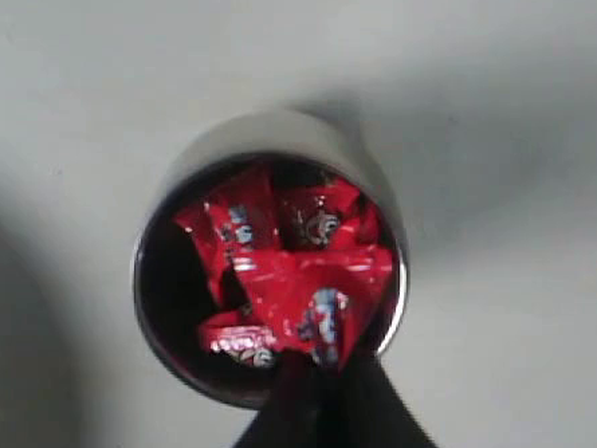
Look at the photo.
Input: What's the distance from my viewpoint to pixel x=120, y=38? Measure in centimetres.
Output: 21.9 centimetres, roughly.
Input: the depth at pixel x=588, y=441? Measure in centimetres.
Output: It's roughly 26.1 centimetres from the lens.
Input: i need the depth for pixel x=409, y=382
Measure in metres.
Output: Depth: 0.253 metres.
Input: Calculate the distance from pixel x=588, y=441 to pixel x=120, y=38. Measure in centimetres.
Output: Close to 23.1 centimetres.
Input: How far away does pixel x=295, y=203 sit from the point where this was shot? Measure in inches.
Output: Depth: 6.9 inches.
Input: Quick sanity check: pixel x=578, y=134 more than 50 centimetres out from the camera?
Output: nope
